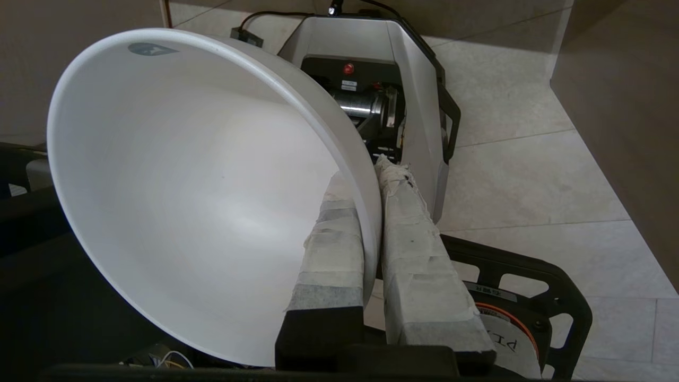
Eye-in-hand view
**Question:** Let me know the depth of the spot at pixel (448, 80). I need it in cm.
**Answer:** It's 107.7 cm away.

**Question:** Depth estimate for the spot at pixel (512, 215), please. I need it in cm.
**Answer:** Looks like 123.9 cm.

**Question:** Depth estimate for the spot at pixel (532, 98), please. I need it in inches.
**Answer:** Roughly 40.6 in from the viewpoint.

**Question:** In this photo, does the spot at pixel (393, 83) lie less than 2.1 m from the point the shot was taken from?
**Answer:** yes

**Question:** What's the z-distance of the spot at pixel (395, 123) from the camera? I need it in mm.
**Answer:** Somewhere near 955 mm.

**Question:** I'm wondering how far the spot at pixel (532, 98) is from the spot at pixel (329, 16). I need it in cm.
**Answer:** Around 64.8 cm, point to point.

